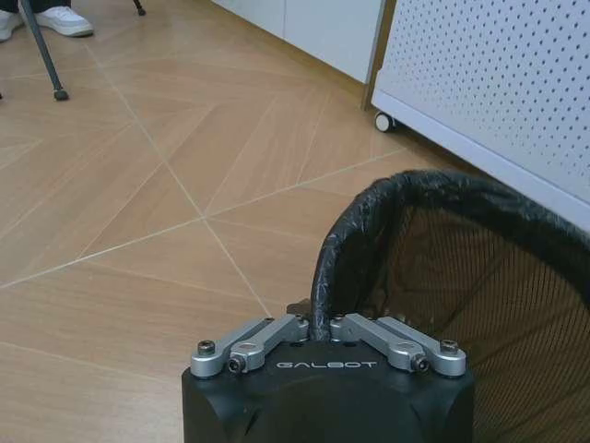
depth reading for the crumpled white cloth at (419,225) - No crumpled white cloth visible
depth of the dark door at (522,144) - No dark door visible
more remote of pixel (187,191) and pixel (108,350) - Pixel (187,191)
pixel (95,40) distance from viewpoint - 130 cm
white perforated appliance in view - True
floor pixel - (139,231)
